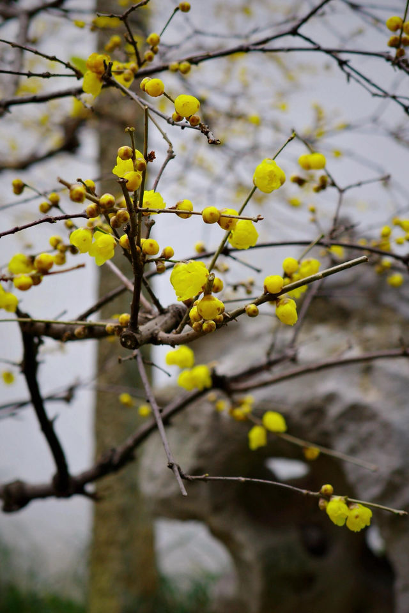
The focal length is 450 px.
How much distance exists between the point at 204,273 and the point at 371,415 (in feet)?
3.29

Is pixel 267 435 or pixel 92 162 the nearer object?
pixel 267 435

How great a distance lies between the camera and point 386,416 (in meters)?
1.16

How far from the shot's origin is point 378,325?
1.33 meters

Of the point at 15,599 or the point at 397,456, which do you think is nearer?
the point at 397,456

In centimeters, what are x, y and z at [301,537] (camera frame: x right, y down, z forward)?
(32, 77, 150)

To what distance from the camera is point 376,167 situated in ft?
2.93

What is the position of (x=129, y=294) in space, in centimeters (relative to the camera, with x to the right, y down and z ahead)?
(-31, -5, 184)

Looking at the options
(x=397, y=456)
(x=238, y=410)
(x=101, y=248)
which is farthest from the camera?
(x=397, y=456)

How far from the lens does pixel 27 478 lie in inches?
115

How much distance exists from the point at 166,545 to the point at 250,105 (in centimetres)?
242

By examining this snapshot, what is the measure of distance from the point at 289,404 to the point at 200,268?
1.03 metres

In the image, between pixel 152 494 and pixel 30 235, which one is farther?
pixel 30 235

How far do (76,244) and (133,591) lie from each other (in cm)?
190

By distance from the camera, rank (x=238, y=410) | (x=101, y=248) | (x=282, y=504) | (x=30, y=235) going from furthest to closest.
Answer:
(x=30, y=235)
(x=282, y=504)
(x=238, y=410)
(x=101, y=248)

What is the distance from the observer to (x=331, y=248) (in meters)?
0.72

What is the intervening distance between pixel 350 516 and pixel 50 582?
2471 mm

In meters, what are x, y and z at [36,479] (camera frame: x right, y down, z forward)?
(-1.08, 1.12, 2.91)

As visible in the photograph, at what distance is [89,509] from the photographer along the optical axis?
2.83m

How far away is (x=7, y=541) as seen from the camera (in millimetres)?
2588

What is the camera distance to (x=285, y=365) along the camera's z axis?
1323 mm

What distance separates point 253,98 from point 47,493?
1.54 meters

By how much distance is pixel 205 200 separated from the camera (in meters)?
1.94
